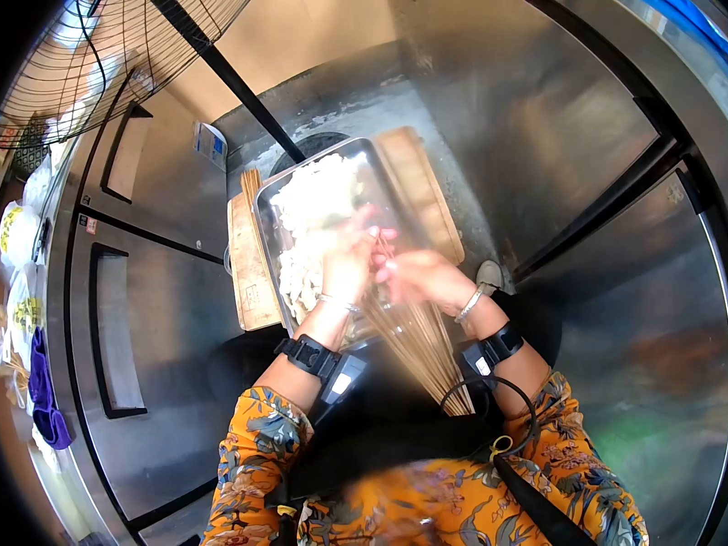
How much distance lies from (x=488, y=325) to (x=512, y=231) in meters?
0.339

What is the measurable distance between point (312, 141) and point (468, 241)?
2.347ft

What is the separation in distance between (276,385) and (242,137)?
3.667 ft

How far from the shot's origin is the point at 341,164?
0.517 metres

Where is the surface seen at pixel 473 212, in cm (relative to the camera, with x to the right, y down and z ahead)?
(35.7, -20.1, 86.1)

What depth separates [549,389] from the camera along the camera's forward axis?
0.870 feet

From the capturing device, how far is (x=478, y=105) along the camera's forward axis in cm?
48.2

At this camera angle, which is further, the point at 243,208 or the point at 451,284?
the point at 243,208

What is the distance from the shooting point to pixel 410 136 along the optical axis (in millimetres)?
548

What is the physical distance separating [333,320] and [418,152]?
0.406 m

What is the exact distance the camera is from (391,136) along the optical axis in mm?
568

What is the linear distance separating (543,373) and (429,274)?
19.6cm

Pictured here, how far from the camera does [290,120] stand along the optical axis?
1050 mm

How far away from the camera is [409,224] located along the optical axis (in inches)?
20.11

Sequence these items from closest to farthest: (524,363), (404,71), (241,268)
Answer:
(524,363), (241,268), (404,71)

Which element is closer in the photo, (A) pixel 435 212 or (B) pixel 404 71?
(A) pixel 435 212

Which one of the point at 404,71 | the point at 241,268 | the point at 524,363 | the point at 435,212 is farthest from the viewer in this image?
the point at 404,71

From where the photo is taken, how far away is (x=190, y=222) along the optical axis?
2.267 ft

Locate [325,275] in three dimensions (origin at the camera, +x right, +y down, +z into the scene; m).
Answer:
(-0.045, 0.003, 0.331)

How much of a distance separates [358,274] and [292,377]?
13.9cm

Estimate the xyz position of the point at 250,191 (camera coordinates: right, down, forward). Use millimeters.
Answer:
(-267, -188, 597)

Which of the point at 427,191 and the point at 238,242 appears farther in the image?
the point at 238,242

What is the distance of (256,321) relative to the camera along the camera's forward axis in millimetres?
562
